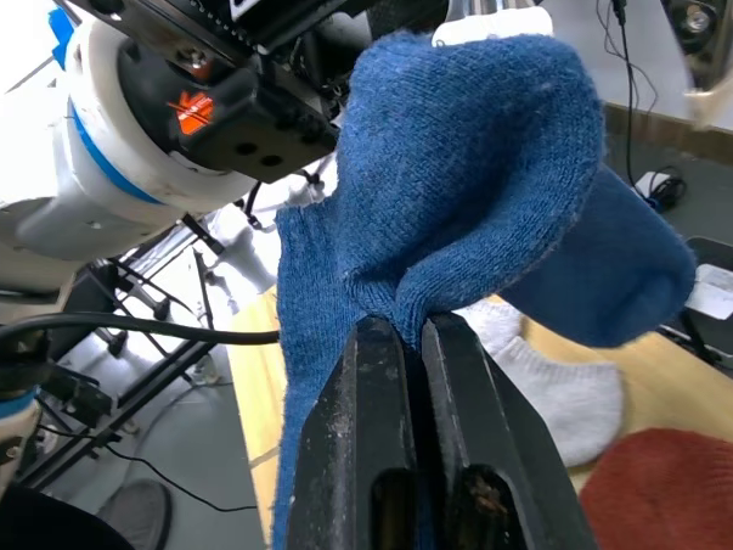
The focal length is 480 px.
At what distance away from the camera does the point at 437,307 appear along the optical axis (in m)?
0.090

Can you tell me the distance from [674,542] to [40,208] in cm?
29.5

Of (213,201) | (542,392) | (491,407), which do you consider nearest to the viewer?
(491,407)

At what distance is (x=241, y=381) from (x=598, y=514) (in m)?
0.325

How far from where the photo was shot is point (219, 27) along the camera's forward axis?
111 mm

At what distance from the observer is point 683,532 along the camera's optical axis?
0.715 ft

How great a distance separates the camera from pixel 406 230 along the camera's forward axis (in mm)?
92

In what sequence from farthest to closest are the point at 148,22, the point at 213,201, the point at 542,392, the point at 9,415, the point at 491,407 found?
the point at 542,392, the point at 9,415, the point at 213,201, the point at 148,22, the point at 491,407

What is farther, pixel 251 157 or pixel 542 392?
pixel 542 392

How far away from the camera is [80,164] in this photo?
0.493 ft

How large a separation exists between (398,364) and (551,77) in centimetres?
5.1

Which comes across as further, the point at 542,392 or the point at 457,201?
the point at 542,392

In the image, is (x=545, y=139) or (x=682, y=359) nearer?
(x=545, y=139)

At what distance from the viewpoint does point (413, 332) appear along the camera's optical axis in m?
0.090

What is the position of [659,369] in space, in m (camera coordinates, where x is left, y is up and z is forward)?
(-0.171, -0.055, 0.275)

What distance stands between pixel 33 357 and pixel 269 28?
0.187 m

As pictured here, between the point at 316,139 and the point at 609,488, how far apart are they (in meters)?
0.232

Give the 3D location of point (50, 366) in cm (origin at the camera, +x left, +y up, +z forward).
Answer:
(15.0, -4.3, 22.3)

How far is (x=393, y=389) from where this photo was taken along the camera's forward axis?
0.068 meters

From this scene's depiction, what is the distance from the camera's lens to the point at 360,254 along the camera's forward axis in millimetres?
102

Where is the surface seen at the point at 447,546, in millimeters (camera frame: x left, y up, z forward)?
(-11, -35, 61)

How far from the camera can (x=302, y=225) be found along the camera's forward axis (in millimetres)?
116
